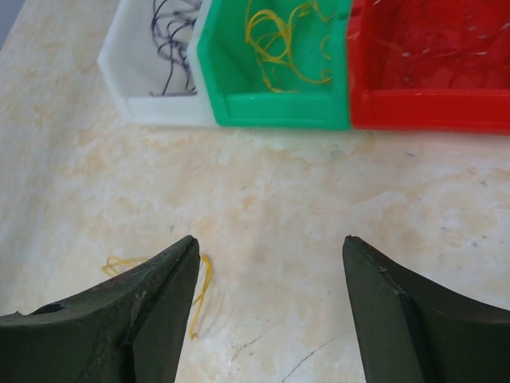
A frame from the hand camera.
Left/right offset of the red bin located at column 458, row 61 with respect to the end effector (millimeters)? For the red bin located at column 458, row 61: 141 millimeters to the right.
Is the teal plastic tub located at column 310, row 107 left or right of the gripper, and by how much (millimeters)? Close to 26 millimeters to the right.
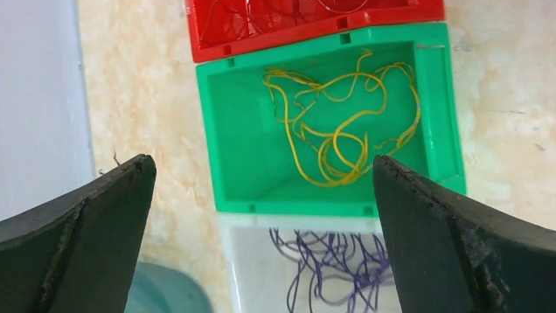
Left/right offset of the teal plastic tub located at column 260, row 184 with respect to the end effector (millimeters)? For the teal plastic tub located at column 260, row 184: 2 millimeters to the left.
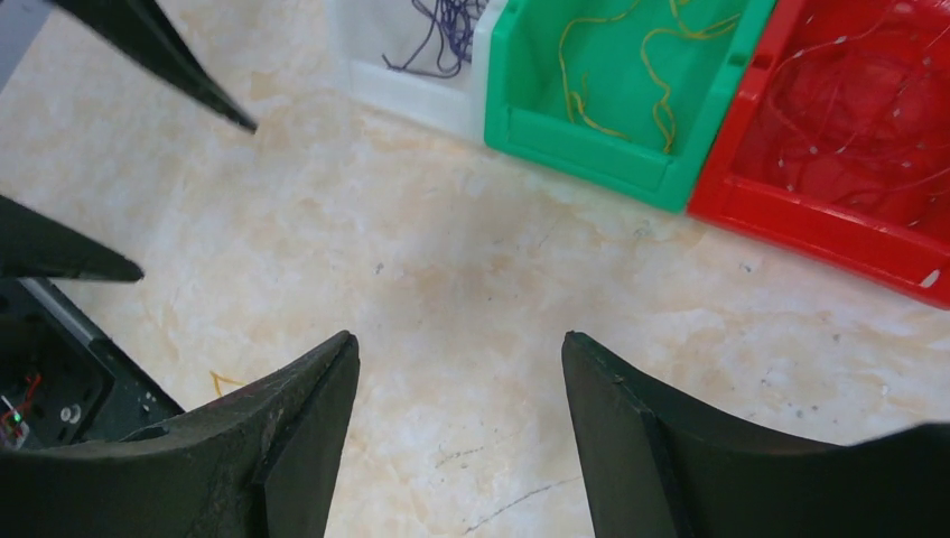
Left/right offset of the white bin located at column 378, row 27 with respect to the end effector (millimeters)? For the white bin located at column 378, row 27: 61 millimeters to the left.
